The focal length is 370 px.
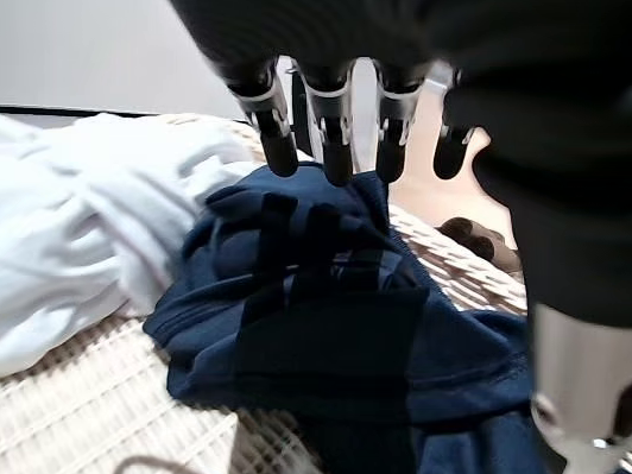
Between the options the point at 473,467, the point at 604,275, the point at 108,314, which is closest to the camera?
the point at 604,275

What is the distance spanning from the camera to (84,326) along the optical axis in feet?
0.725

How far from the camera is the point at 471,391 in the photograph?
0.551 ft

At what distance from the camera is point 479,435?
16.4 cm

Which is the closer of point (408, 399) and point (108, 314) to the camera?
point (408, 399)

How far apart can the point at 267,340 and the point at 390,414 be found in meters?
0.069

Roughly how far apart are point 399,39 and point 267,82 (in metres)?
0.060

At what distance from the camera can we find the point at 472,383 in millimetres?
170

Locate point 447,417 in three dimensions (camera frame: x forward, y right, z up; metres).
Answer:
(0.163, 0.062, -0.085)

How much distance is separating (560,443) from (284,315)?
136 millimetres

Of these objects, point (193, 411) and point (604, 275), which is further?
point (193, 411)

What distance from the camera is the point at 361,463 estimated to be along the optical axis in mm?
162

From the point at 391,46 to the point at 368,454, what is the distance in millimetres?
163

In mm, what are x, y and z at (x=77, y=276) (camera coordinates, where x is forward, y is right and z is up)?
(216, -130, -23)

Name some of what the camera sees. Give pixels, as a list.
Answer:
- navy garment (351,365)

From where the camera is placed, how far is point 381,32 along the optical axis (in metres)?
0.071

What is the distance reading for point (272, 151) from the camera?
164mm

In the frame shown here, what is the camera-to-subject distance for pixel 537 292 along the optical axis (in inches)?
2.49
